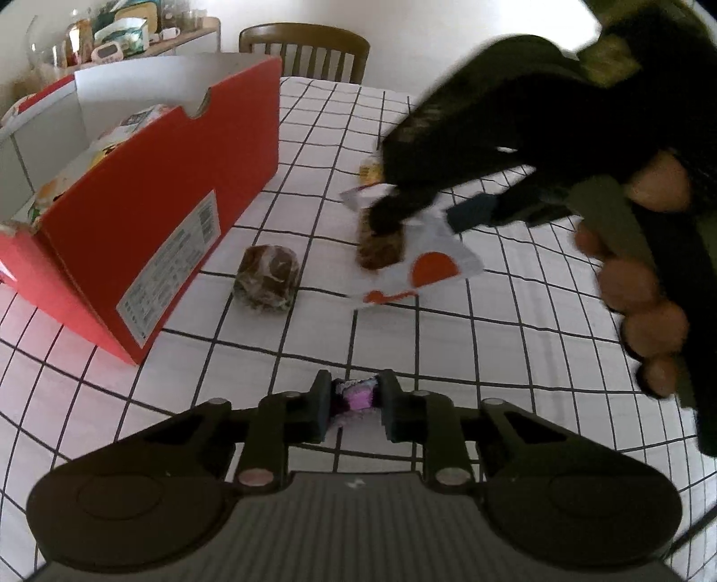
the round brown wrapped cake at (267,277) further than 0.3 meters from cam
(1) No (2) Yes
1
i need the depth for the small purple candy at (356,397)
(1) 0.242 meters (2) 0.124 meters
2
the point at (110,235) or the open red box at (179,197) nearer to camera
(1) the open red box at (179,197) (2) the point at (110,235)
2
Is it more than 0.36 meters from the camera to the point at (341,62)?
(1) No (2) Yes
2
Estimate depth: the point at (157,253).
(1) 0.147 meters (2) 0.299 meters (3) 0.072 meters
1
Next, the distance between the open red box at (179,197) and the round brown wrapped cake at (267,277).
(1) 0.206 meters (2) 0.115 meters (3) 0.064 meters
3
